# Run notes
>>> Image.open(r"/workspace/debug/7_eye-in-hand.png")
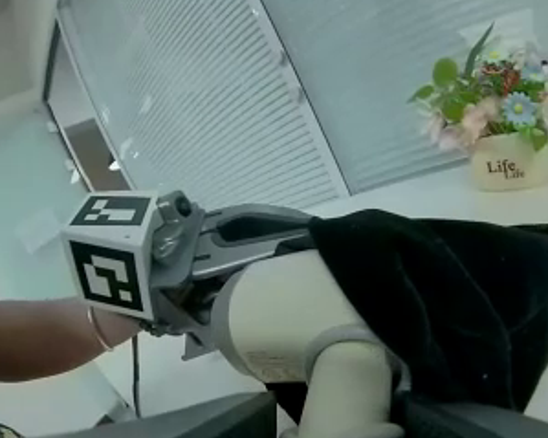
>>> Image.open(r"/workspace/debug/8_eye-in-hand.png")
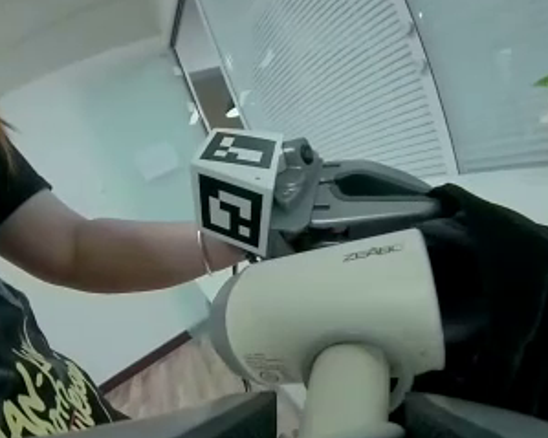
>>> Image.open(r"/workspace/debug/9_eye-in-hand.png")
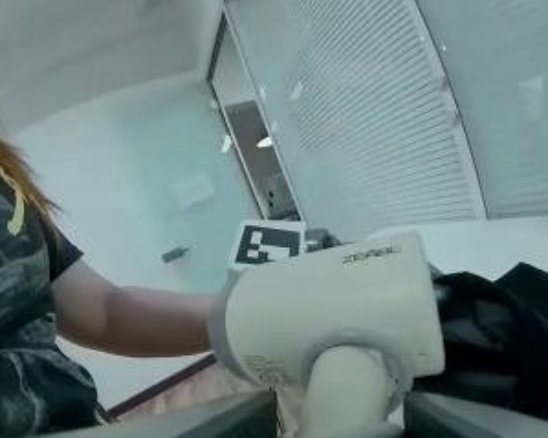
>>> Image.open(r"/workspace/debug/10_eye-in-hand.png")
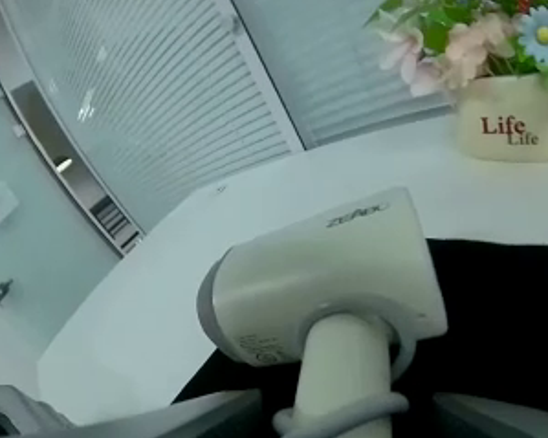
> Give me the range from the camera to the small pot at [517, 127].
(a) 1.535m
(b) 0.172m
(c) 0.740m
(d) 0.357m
b
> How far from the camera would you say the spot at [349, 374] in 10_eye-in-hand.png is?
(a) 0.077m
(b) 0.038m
a
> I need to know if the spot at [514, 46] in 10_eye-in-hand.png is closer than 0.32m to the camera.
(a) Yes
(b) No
a
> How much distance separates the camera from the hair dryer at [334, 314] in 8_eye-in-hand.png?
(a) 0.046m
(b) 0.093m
b
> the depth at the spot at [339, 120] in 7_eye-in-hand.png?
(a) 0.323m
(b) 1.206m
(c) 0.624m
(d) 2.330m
c
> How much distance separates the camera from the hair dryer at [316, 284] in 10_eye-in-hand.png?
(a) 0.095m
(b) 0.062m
a
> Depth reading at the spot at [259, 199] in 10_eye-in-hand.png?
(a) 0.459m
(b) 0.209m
a
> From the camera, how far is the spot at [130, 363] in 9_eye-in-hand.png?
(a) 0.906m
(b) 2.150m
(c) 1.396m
b
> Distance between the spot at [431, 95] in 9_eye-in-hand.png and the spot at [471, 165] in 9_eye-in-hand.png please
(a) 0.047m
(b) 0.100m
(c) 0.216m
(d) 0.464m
c
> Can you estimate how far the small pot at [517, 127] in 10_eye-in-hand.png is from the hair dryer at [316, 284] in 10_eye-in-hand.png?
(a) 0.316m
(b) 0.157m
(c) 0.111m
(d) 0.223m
d
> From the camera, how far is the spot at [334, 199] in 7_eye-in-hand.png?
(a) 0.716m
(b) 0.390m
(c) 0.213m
a
